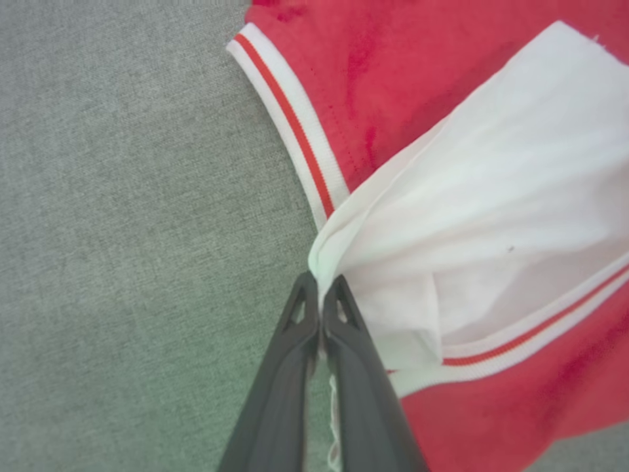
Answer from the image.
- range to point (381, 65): 4.7 inches
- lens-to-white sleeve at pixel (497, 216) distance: 4.2 inches
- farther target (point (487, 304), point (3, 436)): Point (3, 436)
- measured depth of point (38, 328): 5.2 inches
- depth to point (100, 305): 5.1 inches
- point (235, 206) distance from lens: 4.9 inches
